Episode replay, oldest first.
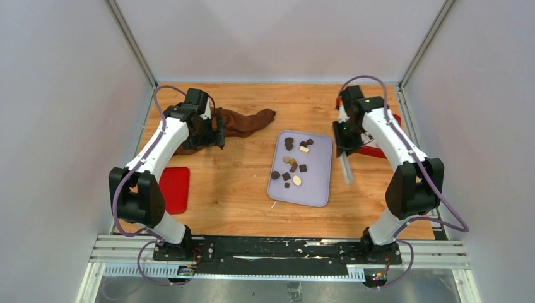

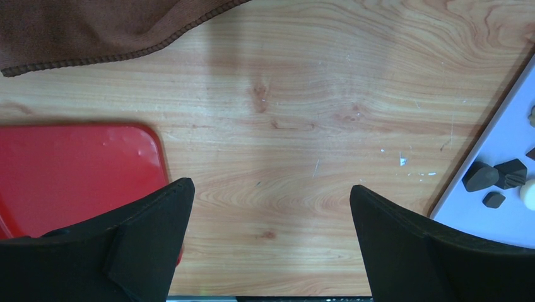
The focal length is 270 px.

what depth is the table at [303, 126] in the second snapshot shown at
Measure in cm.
26.5 centimetres
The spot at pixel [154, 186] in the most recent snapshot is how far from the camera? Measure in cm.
28.2 centimetres
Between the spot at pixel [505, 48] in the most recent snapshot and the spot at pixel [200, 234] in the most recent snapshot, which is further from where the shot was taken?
the spot at pixel [200, 234] in the most recent snapshot
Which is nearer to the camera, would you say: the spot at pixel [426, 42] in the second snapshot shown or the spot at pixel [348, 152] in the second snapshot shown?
the spot at pixel [426, 42] in the second snapshot shown
